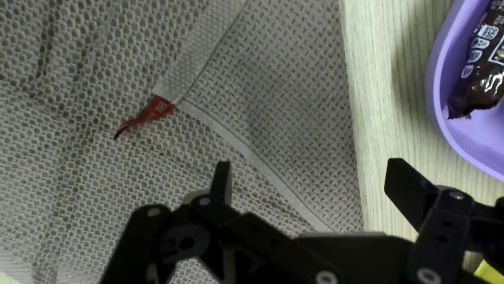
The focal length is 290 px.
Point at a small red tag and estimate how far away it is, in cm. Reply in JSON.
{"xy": [151, 111], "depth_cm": 17.6}
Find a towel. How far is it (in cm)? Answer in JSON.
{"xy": [59, 137], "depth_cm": 19.2}
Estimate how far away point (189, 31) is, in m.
0.17
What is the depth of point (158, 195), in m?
0.20
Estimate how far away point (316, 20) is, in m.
0.16
